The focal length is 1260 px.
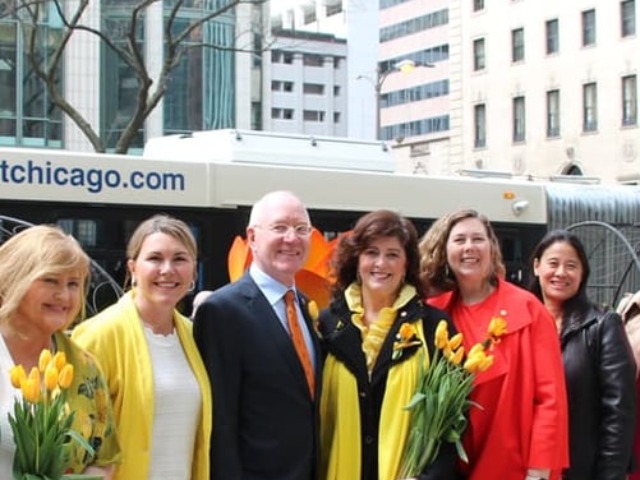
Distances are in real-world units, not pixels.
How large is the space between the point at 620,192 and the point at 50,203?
7.62m

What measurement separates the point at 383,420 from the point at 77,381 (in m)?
1.15

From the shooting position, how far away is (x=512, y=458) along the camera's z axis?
447 centimetres

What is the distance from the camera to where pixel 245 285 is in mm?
4165

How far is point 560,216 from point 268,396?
11.6 meters

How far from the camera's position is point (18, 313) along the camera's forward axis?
3.60m

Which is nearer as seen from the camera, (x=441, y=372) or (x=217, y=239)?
(x=441, y=372)

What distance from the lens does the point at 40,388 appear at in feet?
11.1

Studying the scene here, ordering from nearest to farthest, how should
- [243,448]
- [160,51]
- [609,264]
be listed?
1. [243,448]
2. [609,264]
3. [160,51]

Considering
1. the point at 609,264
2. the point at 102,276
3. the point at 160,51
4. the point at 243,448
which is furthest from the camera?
the point at 160,51

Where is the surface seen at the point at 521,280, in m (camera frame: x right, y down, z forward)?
(2.25, 0.45, 14.12)

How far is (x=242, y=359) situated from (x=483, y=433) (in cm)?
100

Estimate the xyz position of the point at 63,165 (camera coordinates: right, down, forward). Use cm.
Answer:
(-242, -70, 1184)

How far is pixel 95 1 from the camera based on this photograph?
30.8 meters

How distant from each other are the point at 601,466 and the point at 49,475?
2195 millimetres

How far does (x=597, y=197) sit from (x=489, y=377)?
1164 centimetres

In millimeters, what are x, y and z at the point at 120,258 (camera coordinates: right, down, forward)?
(-1922, 180, 12086)

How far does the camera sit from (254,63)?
37.9 metres

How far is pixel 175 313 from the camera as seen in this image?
13.4 feet

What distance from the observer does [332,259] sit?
460 centimetres

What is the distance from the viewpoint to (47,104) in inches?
1221

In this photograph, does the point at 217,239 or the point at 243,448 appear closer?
the point at 243,448

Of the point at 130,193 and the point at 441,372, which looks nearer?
the point at 441,372
